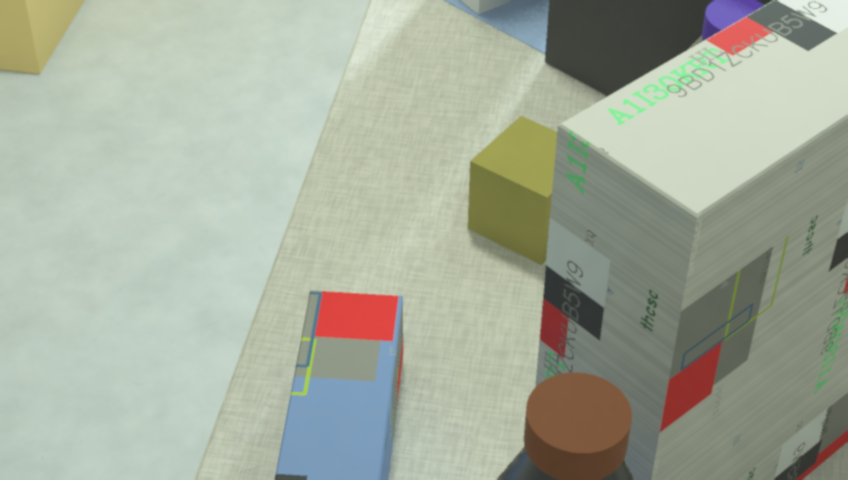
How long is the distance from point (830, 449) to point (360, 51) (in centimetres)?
35.3

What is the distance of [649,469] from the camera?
509mm

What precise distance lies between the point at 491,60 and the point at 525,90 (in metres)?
0.032

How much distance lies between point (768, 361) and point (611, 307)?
0.254 feet

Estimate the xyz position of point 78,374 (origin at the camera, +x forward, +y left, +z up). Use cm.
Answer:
(177.9, 40.5, -15.8)

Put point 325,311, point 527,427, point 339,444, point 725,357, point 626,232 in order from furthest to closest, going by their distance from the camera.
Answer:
point 325,311
point 339,444
point 725,357
point 626,232
point 527,427

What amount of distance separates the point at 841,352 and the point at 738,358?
85 millimetres

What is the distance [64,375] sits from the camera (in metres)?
1.777

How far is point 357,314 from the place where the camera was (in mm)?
639

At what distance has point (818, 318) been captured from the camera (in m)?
0.539

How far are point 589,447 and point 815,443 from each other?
0.223 meters

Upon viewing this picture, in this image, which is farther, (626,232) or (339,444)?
(339,444)

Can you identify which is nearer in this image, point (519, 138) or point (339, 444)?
point (339, 444)

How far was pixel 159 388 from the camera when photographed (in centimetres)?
176.4

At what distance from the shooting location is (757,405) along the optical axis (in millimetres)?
543

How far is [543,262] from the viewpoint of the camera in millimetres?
718

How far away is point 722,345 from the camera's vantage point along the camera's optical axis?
492mm

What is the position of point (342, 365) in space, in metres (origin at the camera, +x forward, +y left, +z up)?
(0.618, 0.033, -0.051)

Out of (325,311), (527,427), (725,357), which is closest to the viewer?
(527,427)

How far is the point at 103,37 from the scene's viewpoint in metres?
2.276

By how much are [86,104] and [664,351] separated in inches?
70.37

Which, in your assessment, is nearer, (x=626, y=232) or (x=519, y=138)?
(x=626, y=232)

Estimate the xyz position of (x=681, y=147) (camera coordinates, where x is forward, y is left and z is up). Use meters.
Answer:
(0.453, -0.077, 0.028)
